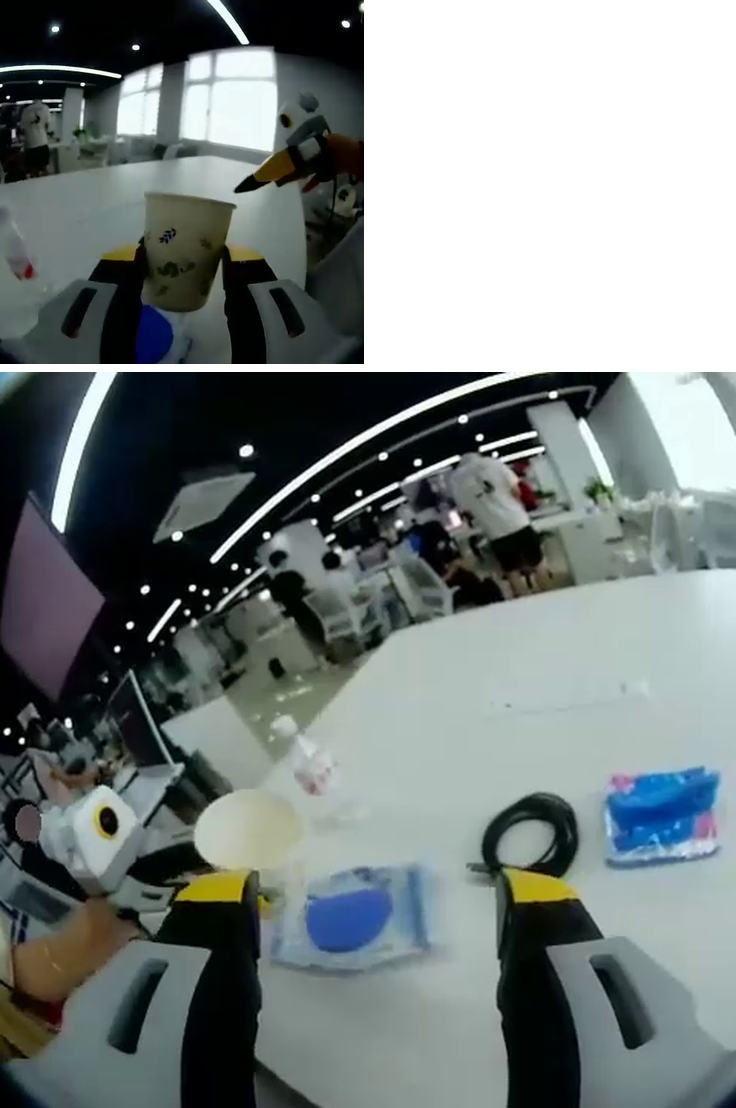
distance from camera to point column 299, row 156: 137 mm
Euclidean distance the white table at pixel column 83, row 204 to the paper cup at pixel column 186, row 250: 534 mm
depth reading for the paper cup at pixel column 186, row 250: 85 mm
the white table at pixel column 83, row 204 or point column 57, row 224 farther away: the white table at pixel column 83, row 204
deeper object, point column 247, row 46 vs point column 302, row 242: point column 247, row 46
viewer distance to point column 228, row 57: 2044 mm
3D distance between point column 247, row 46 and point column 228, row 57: 416 mm
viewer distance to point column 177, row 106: 2822 mm
